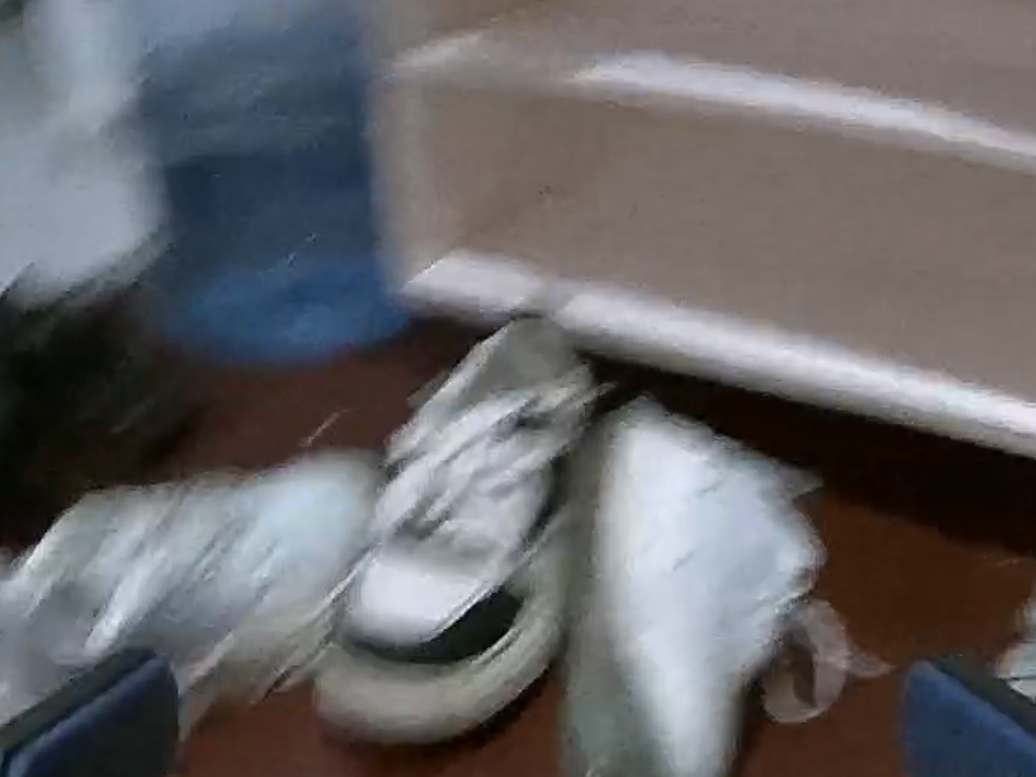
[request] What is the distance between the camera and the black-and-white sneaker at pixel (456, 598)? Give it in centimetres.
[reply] 48.6 cm
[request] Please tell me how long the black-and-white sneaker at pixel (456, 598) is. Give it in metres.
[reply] 0.217 m
